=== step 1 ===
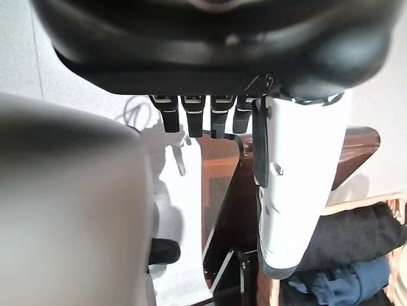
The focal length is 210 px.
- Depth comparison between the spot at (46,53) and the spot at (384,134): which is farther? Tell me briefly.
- the spot at (384,134)
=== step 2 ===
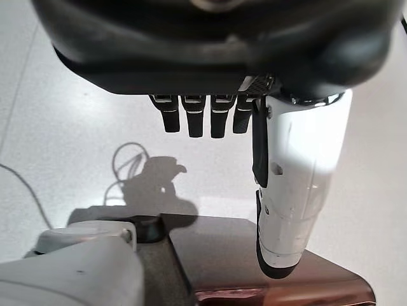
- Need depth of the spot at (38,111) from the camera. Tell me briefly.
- About 21.0 inches from the camera.
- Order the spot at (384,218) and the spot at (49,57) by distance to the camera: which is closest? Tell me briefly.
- I'd say the spot at (49,57).
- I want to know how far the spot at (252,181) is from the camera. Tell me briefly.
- Close to 27.1 inches.
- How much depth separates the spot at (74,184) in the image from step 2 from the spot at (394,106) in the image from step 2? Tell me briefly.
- It's 21.9 inches deeper.
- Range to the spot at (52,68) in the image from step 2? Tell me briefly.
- The camera is 22.5 inches from the spot at (52,68) in the image from step 2.
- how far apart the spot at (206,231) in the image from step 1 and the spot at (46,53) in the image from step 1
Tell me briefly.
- That's roughly 25.3 inches.
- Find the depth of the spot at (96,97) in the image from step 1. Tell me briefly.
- The depth is 21.5 inches.
